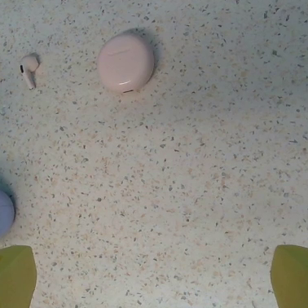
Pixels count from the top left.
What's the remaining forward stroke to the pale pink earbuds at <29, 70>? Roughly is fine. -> 24 centimeters along the approach axis.
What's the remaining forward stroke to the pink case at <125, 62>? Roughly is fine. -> 19 centimeters along the approach axis.
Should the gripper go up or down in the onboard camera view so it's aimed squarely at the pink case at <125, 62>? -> Needs to go up.
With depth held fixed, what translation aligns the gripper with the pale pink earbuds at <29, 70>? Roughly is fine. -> You'd go 12 centimeters to the left and 0 centimeters up.
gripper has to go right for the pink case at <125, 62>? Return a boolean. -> False
